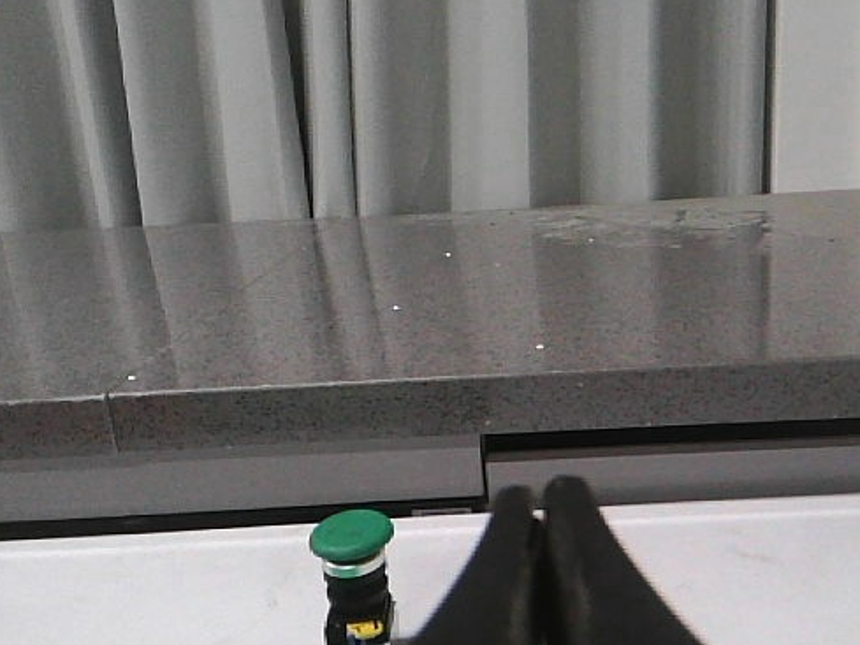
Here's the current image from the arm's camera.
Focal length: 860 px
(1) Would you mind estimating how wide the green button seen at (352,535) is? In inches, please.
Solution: I'd estimate 1.5 in.
